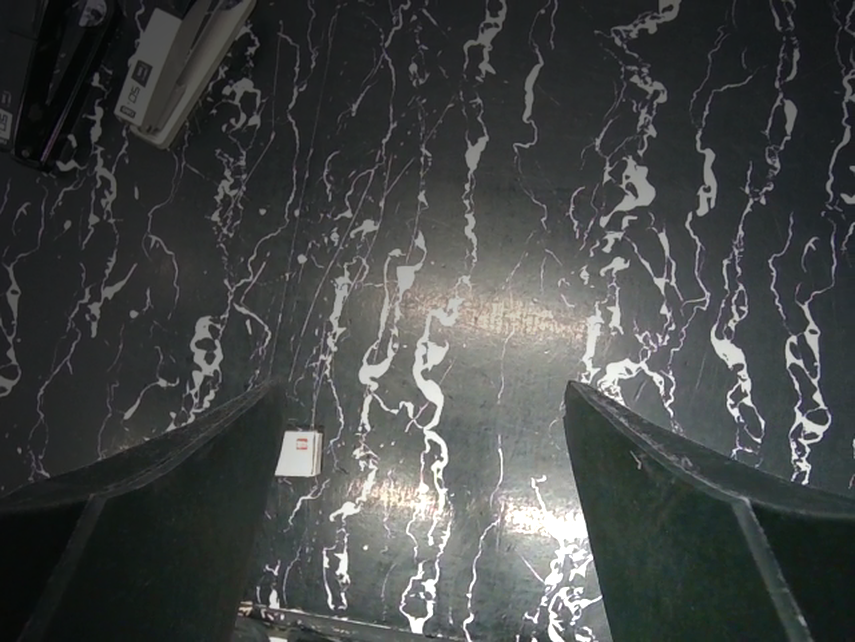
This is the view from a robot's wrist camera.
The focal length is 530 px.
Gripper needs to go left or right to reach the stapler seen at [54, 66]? Left
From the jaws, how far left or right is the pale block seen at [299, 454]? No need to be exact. Left by 9 cm
